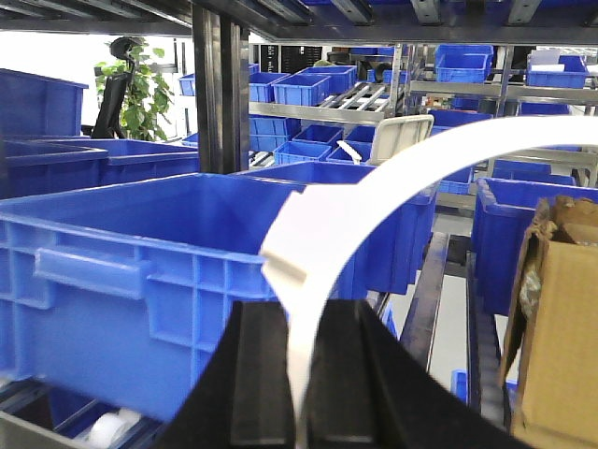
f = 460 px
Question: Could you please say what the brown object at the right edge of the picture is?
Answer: It looks like a cardboard box.

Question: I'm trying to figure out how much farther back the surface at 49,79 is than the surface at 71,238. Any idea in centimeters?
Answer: approximately 78.5 cm

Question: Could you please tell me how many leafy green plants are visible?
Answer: Just one.

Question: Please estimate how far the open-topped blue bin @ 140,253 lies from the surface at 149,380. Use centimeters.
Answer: approximately 11.5 cm

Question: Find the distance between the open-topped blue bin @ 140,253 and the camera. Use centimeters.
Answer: approximately 34.9 cm

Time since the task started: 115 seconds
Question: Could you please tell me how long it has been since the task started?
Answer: 115 seconds.

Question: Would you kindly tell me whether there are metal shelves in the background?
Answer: Yes, there are metal shelves in the background.

